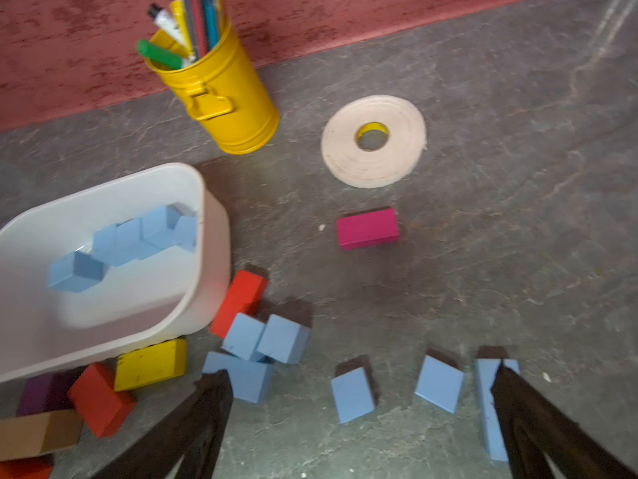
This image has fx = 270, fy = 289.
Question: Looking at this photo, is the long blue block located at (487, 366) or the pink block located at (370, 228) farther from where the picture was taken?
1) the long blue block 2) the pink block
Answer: 2

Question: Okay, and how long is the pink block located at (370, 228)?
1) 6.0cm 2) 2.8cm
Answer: 1

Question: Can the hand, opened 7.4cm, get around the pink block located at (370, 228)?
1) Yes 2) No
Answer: 1

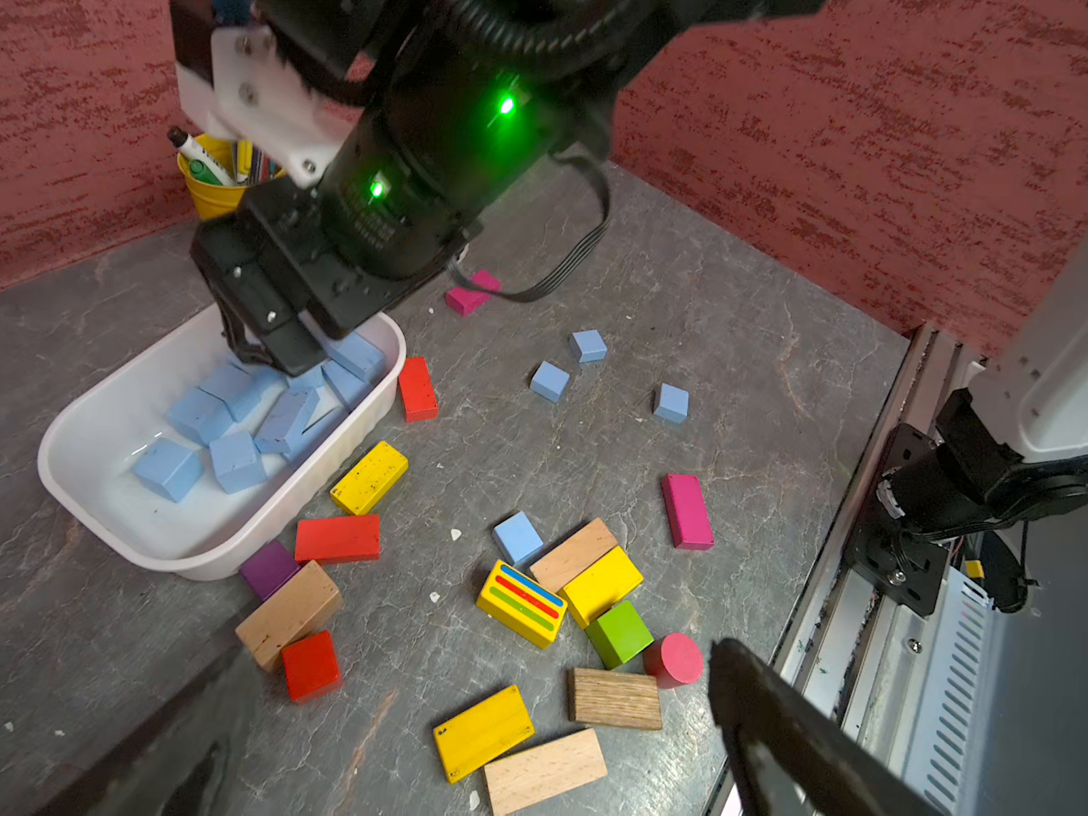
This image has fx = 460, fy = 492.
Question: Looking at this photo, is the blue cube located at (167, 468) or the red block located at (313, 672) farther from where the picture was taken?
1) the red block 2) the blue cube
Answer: 2

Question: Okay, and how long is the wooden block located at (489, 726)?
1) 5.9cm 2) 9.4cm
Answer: 1

